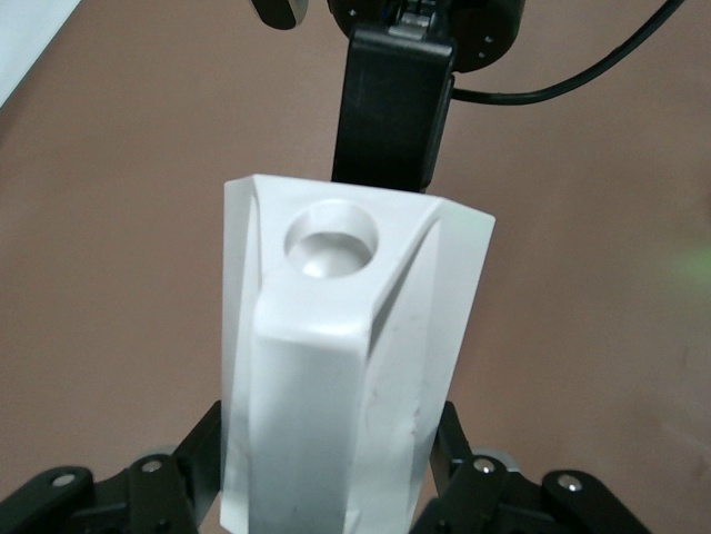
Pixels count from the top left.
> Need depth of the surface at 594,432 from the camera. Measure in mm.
563mm.
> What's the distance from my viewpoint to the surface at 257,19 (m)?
0.596m.
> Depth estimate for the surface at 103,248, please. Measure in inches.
21.2in.
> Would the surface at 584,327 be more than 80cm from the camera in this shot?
No.
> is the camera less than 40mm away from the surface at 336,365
No.
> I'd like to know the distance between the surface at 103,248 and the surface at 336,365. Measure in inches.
21.7in.
